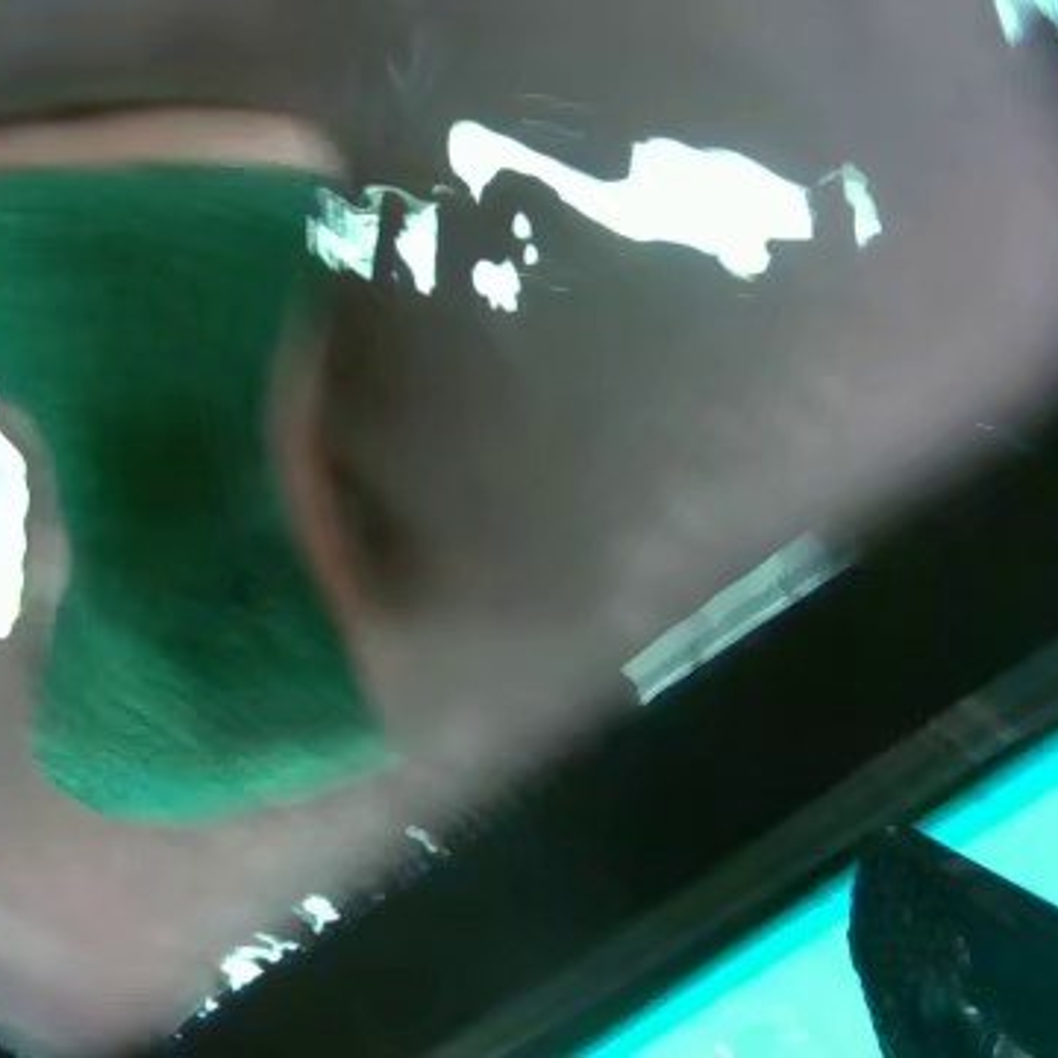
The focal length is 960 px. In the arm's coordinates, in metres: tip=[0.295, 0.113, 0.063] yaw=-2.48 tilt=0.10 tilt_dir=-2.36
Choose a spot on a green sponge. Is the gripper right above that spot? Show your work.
Green sponge: at (180, 530)
Where the gripper would land: (354, 661)
Offset right in the picture ≈ -0.022 m
Offset up in the picture ≈ 0.021 m
Picture right, in the arm's axes = (cos(yaw), sin(yaw)) = (cos(-2.48), sin(-2.48)) = (-0.789, -0.614)
Picture up, in the arm's axes = (-sin(yaw), cos(yaw)) = (0.614, -0.789)
Move = offset right × picture right + offset up × picture up = -0.022 × (-0.789, -0.614) + 0.021 × (0.614, -0.789) = (0.030, -0.003) m
Target = tip + move = (0.295, 0.113) + (0.030, -0.003) = (0.325, 0.110) m
Distance to move = √(0.030² + (-0.003)²) = 0.030 m
Lined up (within 0.02 m)? 0.030 ≥ 0.02, so no
